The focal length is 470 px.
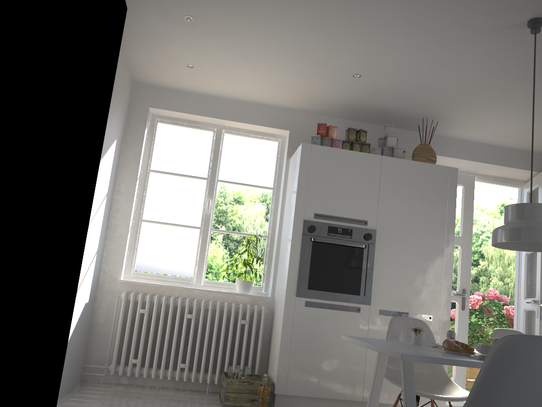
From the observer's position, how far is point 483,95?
3.69 m

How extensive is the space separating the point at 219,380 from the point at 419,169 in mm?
2427

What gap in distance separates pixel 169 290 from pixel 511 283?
38.8ft

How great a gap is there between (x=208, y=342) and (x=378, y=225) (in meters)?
1.73

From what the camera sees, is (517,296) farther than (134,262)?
Yes

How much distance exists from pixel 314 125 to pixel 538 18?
2.08m

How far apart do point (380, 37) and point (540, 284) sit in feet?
9.17

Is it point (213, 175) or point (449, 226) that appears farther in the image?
point (213, 175)

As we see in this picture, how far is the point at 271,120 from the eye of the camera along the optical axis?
4353 millimetres

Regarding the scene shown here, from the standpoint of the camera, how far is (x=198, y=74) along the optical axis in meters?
3.89

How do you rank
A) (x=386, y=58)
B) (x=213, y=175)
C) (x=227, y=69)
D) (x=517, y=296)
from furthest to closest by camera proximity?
(x=517, y=296) → (x=213, y=175) → (x=227, y=69) → (x=386, y=58)

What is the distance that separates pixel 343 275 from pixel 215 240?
9.40 metres

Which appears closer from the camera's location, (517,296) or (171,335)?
(171,335)

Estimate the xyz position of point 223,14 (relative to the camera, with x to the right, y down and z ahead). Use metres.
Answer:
(-0.31, -1.33, 3.01)

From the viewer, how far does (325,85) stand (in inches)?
150

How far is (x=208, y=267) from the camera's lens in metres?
12.7

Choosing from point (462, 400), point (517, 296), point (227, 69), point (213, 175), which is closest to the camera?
point (462, 400)

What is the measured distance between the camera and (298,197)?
12.3 feet

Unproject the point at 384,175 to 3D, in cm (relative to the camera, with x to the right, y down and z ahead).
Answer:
(94, -38, 390)

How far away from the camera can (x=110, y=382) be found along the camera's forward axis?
381cm

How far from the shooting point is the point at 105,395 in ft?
11.1

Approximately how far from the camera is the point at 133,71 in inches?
157

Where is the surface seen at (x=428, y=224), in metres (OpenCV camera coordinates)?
(1.31, 0.03, 3.90)
